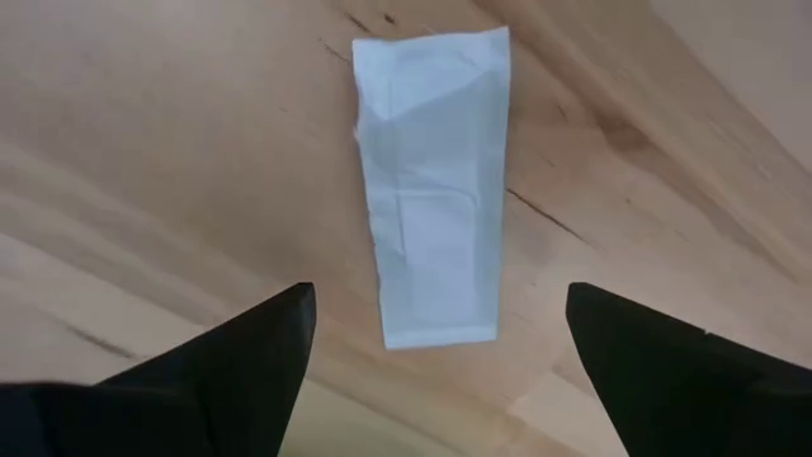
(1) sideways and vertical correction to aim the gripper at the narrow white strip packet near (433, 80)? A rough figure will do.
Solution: 1 cm left and 6 cm up
